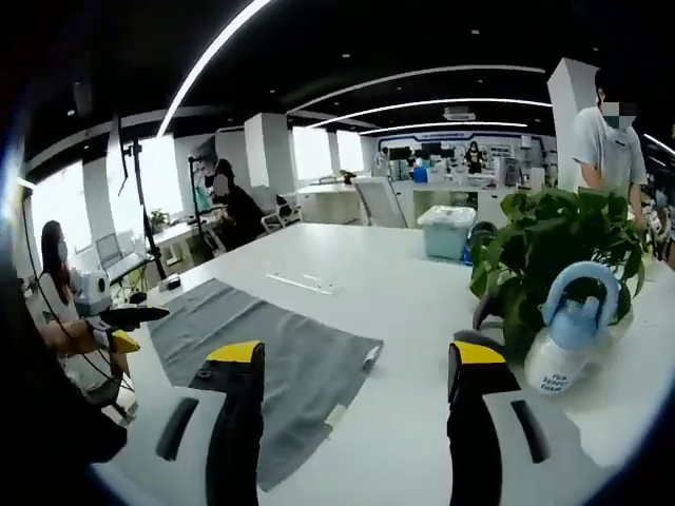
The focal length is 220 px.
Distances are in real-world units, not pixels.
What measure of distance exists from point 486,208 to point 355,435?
2606 mm

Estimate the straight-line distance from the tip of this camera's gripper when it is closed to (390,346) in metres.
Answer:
0.295

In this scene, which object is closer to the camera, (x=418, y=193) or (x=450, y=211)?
(x=450, y=211)

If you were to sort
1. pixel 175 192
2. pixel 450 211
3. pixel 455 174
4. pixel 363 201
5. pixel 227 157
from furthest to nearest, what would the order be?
pixel 227 157, pixel 175 192, pixel 455 174, pixel 363 201, pixel 450 211

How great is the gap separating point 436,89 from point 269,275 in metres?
4.898

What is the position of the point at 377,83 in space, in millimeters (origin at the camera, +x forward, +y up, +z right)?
(3540, 3188, 523)

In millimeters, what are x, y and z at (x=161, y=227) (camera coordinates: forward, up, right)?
(2368, 260, -2743)

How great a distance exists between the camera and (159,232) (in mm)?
2312

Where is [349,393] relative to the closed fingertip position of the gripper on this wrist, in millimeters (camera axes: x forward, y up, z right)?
(164, -177, -13)

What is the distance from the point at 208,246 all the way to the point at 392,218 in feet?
7.612

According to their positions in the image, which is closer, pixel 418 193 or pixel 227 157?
pixel 418 193

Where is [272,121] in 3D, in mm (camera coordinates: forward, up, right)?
(4099, 2682, -1691)

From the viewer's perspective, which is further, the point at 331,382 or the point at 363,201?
the point at 363,201

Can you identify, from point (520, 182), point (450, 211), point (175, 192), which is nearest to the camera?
point (450, 211)

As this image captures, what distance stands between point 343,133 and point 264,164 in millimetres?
2775

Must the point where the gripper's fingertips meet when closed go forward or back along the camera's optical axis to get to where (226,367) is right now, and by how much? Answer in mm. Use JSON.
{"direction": "back", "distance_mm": 57}

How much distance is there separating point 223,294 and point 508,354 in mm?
760

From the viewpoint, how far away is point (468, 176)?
124.87 inches

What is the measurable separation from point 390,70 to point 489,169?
12.686 ft

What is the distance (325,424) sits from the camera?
0.783 ft

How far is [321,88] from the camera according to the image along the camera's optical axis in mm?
3508

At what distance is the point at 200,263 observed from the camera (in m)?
2.543

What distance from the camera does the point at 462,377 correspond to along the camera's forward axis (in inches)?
2.77

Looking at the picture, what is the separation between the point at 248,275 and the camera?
0.744m

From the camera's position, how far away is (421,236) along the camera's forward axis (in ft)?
3.061

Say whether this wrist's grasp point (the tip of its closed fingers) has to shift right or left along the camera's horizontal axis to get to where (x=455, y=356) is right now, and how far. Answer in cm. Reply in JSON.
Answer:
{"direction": "right", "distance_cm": 3.9}

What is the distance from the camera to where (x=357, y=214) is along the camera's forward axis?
4637mm
